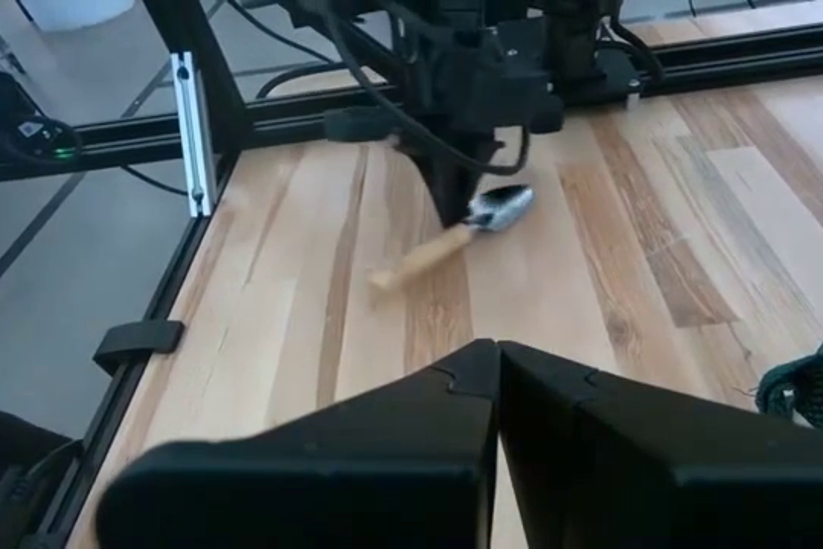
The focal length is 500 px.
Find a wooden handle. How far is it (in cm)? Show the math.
Position in the image: (430, 252)
Endpoints: (375, 287), (471, 229)
Span in the image = sqrt((471 - 375)^2 + (287 - 229)^2) = 112 px
Physical span: about 9.0 cm
Distance = focal length * physical span / span in the image = 500 * 9.0 / 112 = 40.2 cm
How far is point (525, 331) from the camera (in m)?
0.329
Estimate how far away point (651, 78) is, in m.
0.500
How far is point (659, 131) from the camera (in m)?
0.466
